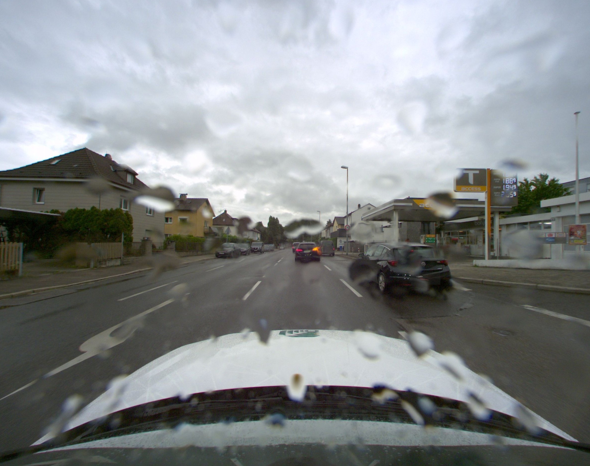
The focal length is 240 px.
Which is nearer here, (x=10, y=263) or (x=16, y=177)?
(x=10, y=263)

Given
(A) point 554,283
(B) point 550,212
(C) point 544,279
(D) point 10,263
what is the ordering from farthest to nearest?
(B) point 550,212, (D) point 10,263, (C) point 544,279, (A) point 554,283

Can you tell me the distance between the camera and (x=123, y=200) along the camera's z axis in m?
23.0

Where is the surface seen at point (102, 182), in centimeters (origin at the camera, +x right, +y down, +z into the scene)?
(-1555, -398, 1968)

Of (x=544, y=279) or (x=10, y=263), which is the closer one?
(x=544, y=279)

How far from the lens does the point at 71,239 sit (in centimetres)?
1421

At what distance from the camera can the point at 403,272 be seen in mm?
6037

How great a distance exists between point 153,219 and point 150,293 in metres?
23.2

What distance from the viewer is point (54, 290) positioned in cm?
764

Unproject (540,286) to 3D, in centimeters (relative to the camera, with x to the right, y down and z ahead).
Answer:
(668, 144, 656)

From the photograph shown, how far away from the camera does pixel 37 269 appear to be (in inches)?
443

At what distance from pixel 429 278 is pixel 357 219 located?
5689cm

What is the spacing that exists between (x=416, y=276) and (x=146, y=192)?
26.6 metres

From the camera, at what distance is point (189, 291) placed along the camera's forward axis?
24.4ft

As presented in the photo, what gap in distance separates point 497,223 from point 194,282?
26092 millimetres

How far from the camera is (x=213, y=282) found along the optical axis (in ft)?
29.2

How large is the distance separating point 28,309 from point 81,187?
61.7 ft

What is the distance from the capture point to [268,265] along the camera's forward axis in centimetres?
1493

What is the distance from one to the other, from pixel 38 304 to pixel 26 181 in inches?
840

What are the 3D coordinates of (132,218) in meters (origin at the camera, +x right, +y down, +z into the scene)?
(-10.20, -0.85, 15.23)

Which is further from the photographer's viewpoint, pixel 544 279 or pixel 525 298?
pixel 544 279

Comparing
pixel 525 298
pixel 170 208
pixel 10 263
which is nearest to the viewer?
pixel 525 298

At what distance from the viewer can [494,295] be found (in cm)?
609
